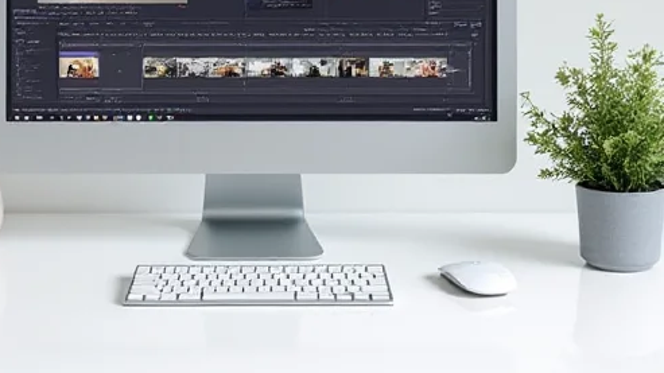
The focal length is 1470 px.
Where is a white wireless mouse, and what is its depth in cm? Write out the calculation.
Position in the image: (480, 278)
Endpoints: (439, 271), (516, 284)
Size in the image = sqrt((516 - 439)^2 + (284 - 271)^2) = 78 px
Physical size: about 8.3 cm
Distance = focal length * physical size / size in the image = 1470 * 8.3 / 78 = 156.4 cm
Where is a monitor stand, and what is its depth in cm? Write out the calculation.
Position in the image: (253, 220)
Endpoints: (202, 220), (306, 221)
Size in the image = sqrt((306 - 202)^2 + (221 - 220)^2) = 104 px
Physical size: about 12.2 cm
Distance = focal length * physical size / size in the image = 1470 * 12.2 / 104 = 172.4 cm
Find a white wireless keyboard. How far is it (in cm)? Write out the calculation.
Position in the image: (259, 284)
Endpoints: (129, 287), (388, 284)
Size in the image = sqrt((388 - 129)^2 + (287 - 284)^2) = 259 px
Physical size: about 27.1 cm
Distance = focal length * physical size / size in the image = 1470 * 27.1 / 259 = 153.8 cm
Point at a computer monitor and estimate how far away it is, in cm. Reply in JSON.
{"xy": [251, 24], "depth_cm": 166.6}
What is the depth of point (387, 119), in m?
1.67
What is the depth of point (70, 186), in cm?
192.0
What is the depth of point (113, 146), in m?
1.66
